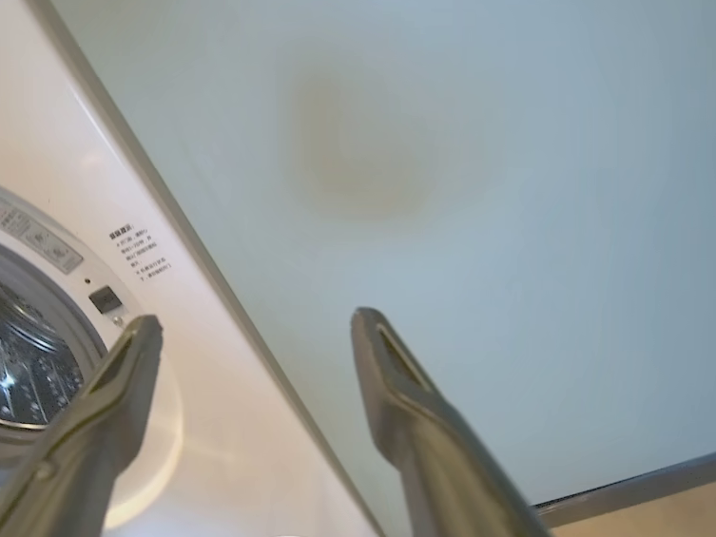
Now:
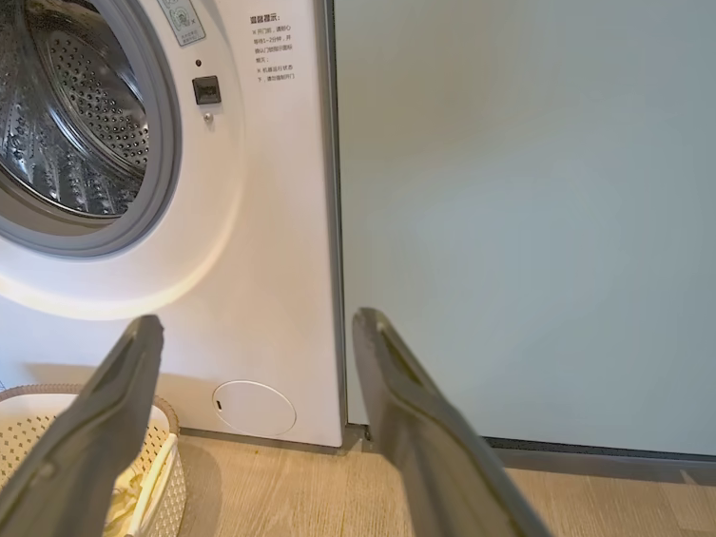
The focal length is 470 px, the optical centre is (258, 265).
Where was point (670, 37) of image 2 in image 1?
[485, 102]
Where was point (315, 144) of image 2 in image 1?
[219, 312]
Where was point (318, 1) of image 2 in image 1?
[158, 200]
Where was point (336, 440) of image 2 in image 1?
out of view
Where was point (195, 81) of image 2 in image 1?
[91, 296]
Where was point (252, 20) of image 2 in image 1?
[111, 236]
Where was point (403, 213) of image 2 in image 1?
[332, 338]
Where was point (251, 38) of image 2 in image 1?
[118, 250]
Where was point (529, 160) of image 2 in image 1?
[419, 251]
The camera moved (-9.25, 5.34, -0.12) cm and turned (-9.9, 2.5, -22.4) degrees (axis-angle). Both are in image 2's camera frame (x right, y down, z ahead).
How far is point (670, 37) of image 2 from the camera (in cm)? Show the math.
In image 1: (485, 102)
Lens distortion: too large to triangulate
Estimated depth ≈ 28.3 cm
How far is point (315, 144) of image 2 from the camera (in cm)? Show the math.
In image 1: (219, 312)
Lens distortion: small
Corrected for the turn = (219, 312) rotated by (9.9, -2.5, 22.4) degrees = (199, 210)
Disparity in x = 199 - 315 = -116 px
Pixels from centre = 199 - 258 = -59 px
Depth = (focal length × move right - pixels from centre × move ahead) / disparity = (470 × (-9.25) - (-59) × (-0.12)) / (-116) = (-4347.5 - 7.08) / (-116) = -4354.58 / (-116) = 37.5 cm
